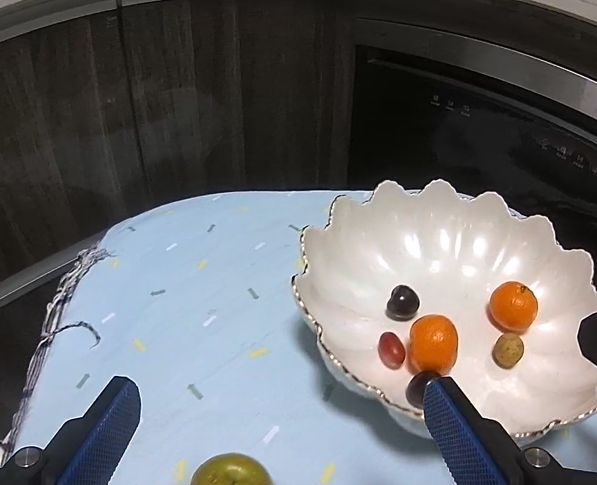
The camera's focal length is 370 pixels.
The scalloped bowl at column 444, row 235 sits 367 mm from the camera.
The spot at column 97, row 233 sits 489 mm from the camera.
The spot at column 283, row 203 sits 464 mm from the camera.
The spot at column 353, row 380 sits 196 mm from the camera.
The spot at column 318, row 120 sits 697 mm from the camera.
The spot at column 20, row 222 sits 392 mm from the camera.
